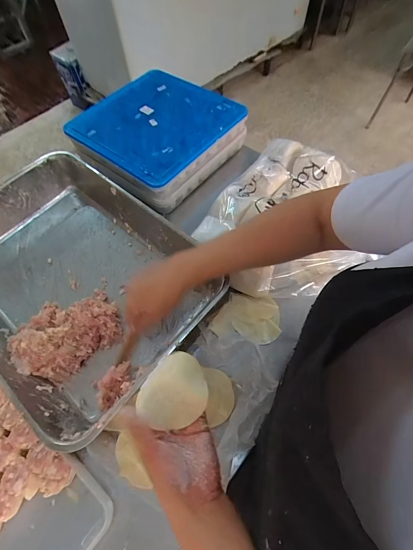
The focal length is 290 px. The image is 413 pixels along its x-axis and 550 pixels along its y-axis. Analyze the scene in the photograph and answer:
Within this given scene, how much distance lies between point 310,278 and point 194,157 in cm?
32.8

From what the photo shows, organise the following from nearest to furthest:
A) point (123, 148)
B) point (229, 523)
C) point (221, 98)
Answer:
point (229, 523)
point (123, 148)
point (221, 98)

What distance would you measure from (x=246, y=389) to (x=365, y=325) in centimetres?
23.5

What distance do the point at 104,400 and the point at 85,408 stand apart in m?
0.056

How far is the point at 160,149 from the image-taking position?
22.66 inches

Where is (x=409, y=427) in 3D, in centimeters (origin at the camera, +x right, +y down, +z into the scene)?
(11.6, 8.8, 16.5)

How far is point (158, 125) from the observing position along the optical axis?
62.6 cm

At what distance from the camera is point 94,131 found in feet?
2.013

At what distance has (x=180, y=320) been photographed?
484mm

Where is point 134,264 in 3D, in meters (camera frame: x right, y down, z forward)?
(-0.135, -0.019, 0.542)

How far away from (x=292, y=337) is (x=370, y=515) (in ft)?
1.078

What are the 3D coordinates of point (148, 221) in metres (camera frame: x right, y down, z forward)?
(-0.104, -0.095, 0.516)

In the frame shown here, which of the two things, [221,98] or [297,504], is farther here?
[221,98]

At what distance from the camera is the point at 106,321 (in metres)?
0.462

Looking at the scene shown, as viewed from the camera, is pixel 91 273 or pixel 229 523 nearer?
pixel 229 523

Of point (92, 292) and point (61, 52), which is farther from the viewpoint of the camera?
point (61, 52)

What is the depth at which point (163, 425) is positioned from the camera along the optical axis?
32.5 centimetres

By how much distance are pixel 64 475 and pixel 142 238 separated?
38.2 centimetres

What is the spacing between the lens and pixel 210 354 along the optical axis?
1.483 ft

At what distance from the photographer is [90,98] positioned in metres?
2.026

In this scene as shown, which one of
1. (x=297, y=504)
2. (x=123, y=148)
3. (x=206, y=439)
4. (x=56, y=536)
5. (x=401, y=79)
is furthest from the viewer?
(x=401, y=79)

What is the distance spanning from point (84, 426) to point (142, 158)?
0.477 m

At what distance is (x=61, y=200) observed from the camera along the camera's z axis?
635mm
